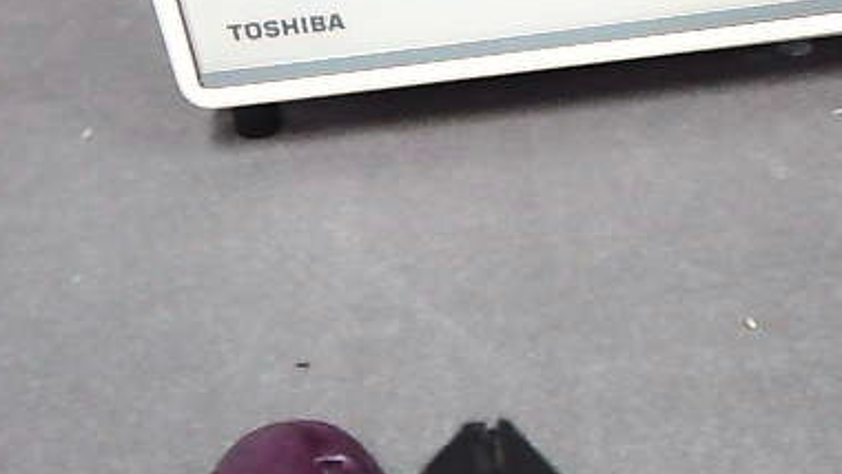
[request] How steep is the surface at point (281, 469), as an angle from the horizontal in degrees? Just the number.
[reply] 10
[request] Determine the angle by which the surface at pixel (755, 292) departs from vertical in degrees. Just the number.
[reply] 90
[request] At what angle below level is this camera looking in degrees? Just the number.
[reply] 36
